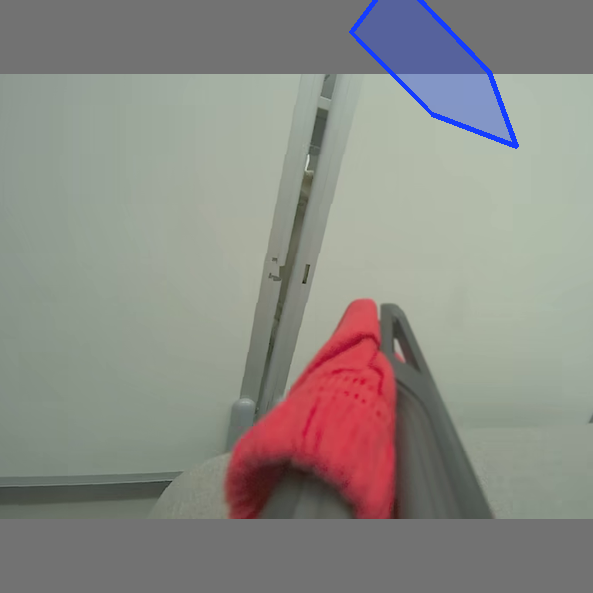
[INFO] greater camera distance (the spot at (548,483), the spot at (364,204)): the spot at (364,204)
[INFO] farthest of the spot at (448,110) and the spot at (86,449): the spot at (86,449)
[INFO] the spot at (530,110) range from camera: 61 centimetres
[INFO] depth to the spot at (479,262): 70 centimetres
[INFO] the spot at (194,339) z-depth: 66 centimetres
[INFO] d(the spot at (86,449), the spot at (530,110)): 97 centimetres
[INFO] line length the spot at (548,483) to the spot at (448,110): 57 centimetres
